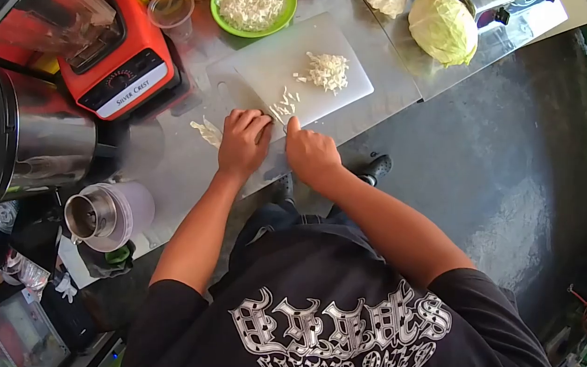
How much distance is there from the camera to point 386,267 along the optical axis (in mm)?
387

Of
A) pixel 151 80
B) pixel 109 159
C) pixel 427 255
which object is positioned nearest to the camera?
pixel 427 255

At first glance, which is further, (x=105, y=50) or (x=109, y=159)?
(x=109, y=159)

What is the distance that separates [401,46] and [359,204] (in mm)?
431

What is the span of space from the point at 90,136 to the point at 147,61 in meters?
0.20

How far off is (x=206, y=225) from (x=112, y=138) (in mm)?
336

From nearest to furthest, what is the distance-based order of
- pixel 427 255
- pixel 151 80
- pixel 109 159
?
pixel 427 255 → pixel 151 80 → pixel 109 159

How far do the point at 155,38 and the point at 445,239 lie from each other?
22.60 inches

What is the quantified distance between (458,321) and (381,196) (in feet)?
0.72

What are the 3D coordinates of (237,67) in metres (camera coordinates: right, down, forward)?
(-0.115, -0.240, 0.552)

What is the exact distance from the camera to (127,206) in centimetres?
43.7

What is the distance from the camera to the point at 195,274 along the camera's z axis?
39.5 cm

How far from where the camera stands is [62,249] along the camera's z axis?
576 mm

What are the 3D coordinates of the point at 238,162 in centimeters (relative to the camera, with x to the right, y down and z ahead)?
(-9.9, -3.7, 50.5)

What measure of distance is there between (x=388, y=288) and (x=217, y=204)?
303mm

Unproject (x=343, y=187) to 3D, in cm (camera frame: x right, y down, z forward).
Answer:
(7.7, 0.6, 43.9)

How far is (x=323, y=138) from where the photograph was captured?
1.653ft

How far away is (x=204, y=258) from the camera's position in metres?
0.42

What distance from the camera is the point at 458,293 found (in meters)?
0.27

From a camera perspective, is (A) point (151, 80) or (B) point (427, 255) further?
(A) point (151, 80)

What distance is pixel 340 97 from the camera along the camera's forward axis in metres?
0.57

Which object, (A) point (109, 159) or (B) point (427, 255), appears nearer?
(B) point (427, 255)

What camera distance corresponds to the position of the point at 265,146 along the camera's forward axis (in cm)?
54.4
